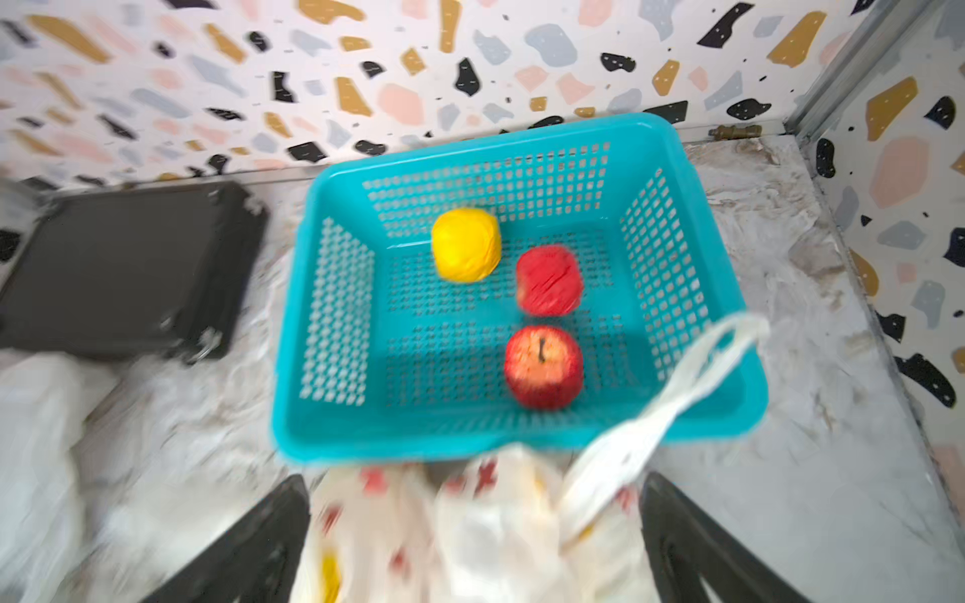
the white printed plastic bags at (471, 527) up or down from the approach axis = down
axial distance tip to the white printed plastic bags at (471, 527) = 49 mm
